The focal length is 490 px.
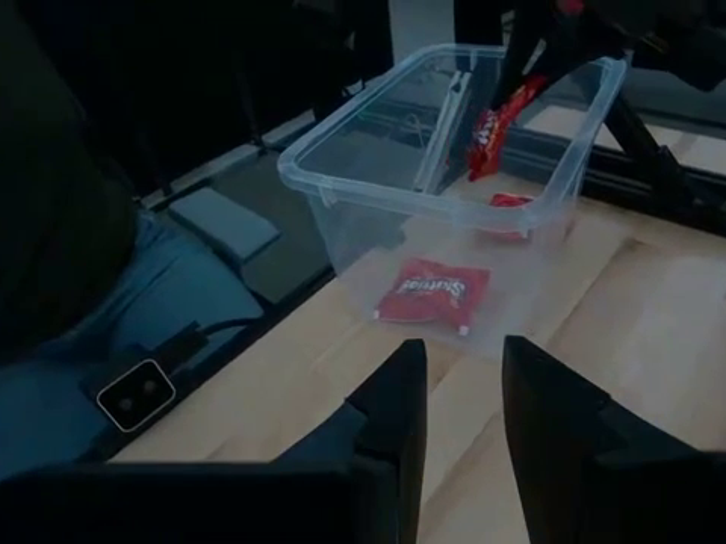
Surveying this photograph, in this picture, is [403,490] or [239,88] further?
[239,88]

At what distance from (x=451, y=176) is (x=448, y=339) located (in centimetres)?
23.2

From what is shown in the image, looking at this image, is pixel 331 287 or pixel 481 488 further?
pixel 331 287

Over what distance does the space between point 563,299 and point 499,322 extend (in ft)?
0.197

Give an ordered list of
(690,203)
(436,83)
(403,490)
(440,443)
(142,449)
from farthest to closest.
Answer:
(436,83), (690,203), (142,449), (440,443), (403,490)

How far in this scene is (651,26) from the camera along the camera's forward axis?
26.5 cm

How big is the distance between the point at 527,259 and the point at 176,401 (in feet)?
0.908

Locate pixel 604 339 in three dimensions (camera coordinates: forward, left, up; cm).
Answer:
(36.1, -18.5, -5.2)

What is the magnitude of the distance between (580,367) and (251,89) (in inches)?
100.40

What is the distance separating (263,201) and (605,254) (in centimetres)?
196.7

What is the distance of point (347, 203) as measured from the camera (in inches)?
12.29

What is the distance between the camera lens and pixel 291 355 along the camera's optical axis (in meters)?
0.404

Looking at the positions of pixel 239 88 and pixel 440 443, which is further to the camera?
pixel 239 88

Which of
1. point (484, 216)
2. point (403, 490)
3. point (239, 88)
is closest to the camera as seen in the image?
point (403, 490)

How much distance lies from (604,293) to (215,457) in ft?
1.071

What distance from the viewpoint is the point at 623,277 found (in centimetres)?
40.4

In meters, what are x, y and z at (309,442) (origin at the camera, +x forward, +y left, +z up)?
(0.064, 0.007, -0.022)

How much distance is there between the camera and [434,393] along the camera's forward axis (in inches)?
13.90

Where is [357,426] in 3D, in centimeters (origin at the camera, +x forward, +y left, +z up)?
(6.7, 0.1, -2.1)

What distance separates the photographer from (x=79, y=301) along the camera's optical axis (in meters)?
0.704

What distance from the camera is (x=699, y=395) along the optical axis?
0.312 meters

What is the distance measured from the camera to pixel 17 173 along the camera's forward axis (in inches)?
23.75

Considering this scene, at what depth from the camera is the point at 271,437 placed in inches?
13.78
